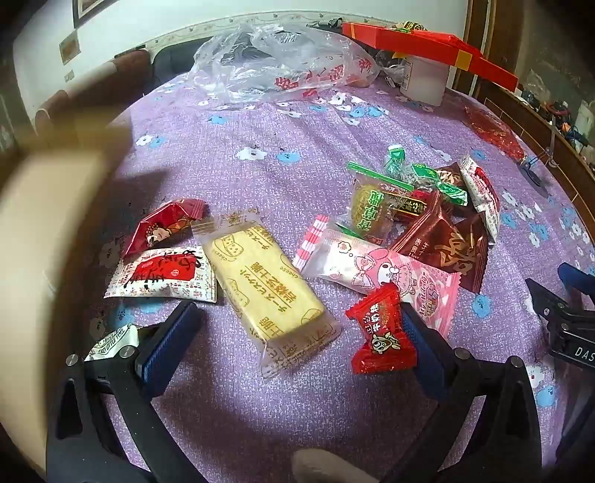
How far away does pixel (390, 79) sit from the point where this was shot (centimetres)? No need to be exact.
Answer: ~37 cm
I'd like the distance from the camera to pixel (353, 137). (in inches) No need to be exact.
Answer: ~8 in
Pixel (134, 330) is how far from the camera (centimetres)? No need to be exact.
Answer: ~8 cm
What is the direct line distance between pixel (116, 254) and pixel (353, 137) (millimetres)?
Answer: ~236 mm
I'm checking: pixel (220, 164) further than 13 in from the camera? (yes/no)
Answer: no
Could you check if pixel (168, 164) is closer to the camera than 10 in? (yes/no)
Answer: yes
